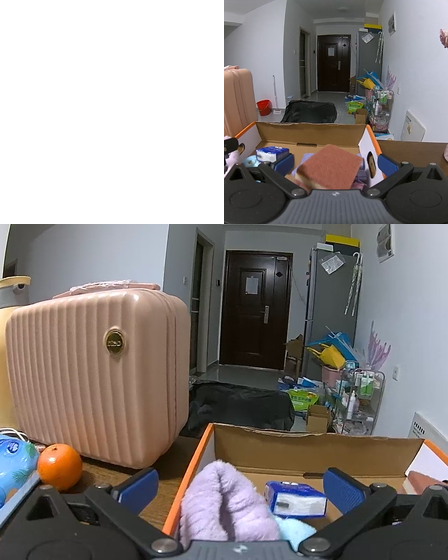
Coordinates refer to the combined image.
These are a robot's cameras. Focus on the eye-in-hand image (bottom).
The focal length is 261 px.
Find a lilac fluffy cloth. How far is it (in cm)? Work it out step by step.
Pixel: (225, 504)
Opposite edges: (181, 505), (265, 499)
Span in pixels = √((265 − 181)² + (505 − 499)²) = 84 px
Real span ≈ 6.0 cm
Depth = focal length × real span ÷ span in pixels = 261 × 6.0 ÷ 84 = 18.6 cm
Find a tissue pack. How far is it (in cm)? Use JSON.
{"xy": [295, 497], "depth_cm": 23.0}
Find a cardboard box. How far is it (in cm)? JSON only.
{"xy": [313, 448], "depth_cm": 34.1}
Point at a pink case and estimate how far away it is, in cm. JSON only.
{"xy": [97, 383], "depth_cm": 28.0}
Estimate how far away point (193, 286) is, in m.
3.32
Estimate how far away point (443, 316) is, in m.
0.92
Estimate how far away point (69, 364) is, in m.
0.28
